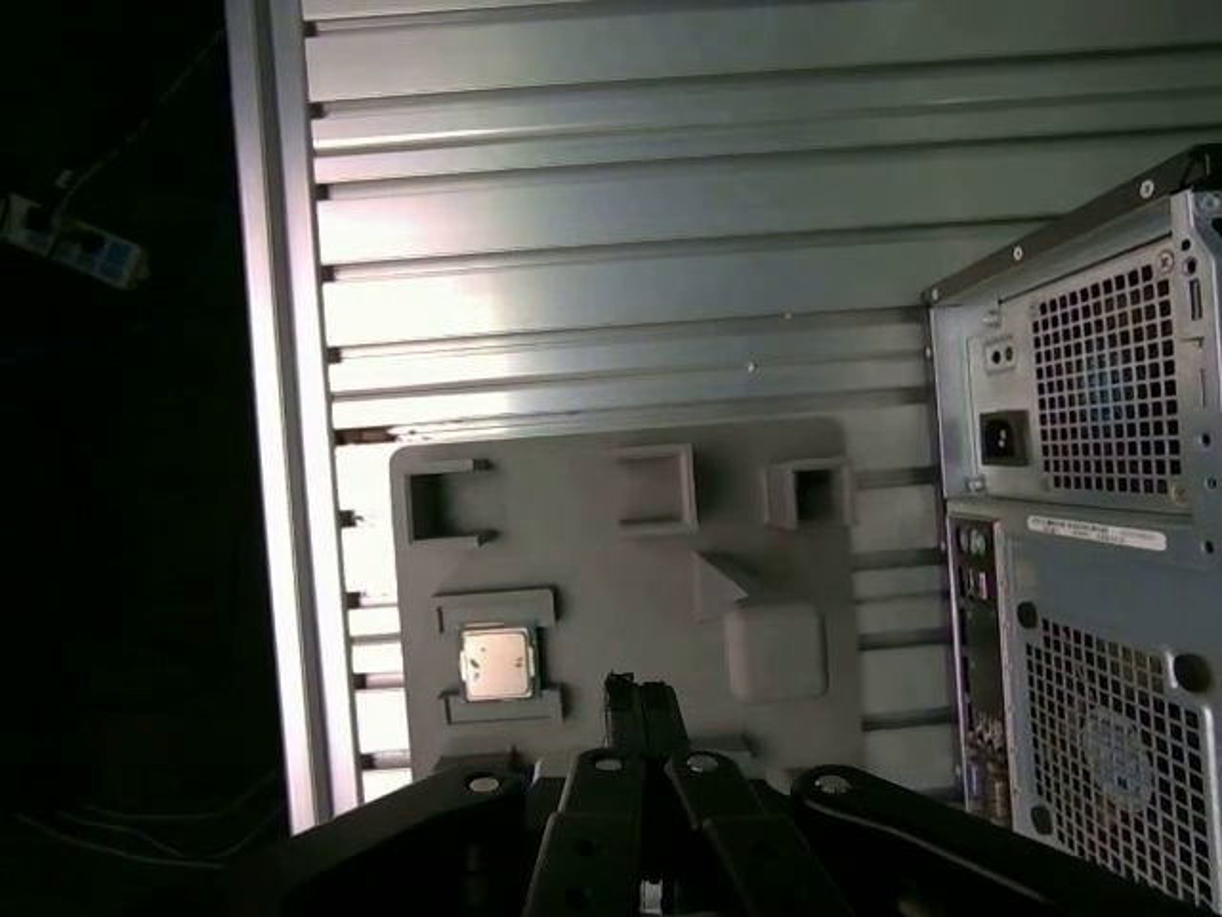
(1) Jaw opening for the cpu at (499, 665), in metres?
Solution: 0.035 metres.
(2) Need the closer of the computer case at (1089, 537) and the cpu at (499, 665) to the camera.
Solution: The computer case.
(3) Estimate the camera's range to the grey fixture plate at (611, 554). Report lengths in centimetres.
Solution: 36.2 centimetres.
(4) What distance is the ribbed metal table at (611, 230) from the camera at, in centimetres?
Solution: 36.7 centimetres.
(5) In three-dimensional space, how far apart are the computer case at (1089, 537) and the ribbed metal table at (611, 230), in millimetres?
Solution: 241 millimetres.
